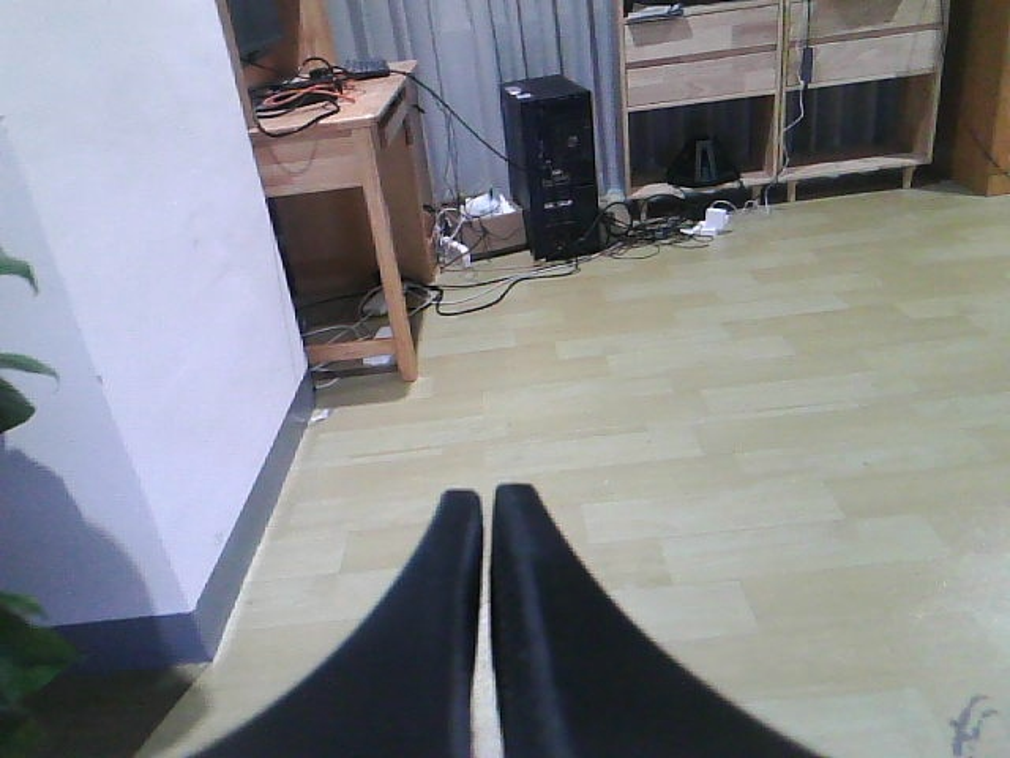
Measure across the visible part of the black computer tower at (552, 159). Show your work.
Physical span ≈ 66.4 cm
Edges: (544, 78), (562, 257)
Apparent span = √((562 - 544)² + (257 - 78)²) = 180 px
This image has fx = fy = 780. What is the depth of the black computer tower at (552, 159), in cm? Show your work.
Distance = focal length × physical span / apparent span = 780 × 66.4 / 180 = 287.7 cm
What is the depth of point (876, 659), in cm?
118.0
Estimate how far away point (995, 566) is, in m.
1.312
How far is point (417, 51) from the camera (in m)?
3.276
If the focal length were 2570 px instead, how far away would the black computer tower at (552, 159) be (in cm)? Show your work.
Distance = focal length × physical span / apparent span = 2570 × 66.4 / 180 = 948.0 cm
